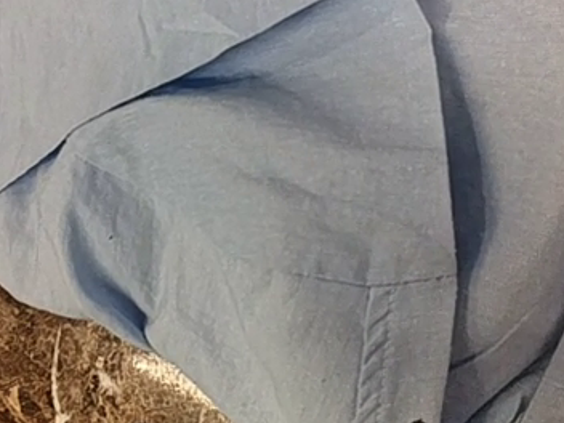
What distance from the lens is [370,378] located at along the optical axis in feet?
0.44

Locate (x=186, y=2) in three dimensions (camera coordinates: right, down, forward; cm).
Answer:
(-3.4, -7.4, 18.3)

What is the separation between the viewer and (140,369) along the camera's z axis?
0.719 ft

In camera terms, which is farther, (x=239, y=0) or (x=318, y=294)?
(x=239, y=0)

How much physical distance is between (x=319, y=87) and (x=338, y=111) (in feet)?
0.04

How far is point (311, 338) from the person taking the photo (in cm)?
14.4

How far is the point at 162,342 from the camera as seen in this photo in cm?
18.9

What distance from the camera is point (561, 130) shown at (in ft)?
0.42

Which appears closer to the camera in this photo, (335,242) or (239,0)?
(335,242)

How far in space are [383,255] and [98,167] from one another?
0.375 feet

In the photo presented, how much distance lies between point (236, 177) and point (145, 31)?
75 mm

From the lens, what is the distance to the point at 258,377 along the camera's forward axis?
158mm

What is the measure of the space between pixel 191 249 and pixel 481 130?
0.10 m

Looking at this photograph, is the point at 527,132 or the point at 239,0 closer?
the point at 527,132

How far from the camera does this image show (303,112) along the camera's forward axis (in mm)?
159

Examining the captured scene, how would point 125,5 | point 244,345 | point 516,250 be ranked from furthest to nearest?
point 125,5, point 244,345, point 516,250

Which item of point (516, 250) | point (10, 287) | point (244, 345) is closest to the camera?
point (516, 250)

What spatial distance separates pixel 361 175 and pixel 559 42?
67mm

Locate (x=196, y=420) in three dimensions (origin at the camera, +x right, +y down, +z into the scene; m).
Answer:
(-0.033, 0.082, 0.204)

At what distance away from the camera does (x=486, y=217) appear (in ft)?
0.45

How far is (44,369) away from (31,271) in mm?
56

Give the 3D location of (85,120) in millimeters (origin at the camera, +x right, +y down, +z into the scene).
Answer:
(-79, -35, 208)

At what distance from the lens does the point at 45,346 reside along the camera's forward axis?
25.1 cm
